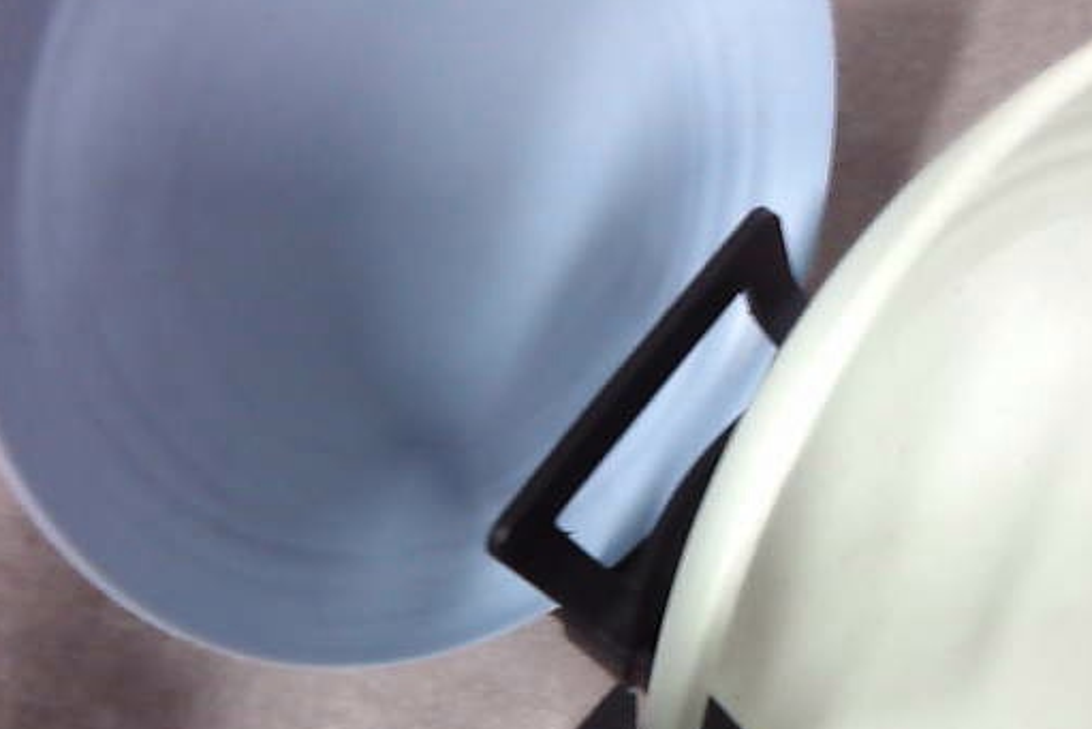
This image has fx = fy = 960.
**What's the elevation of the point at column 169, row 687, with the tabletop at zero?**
Its height is 0 millimeters.

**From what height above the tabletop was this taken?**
The camera is at 275 millimeters.

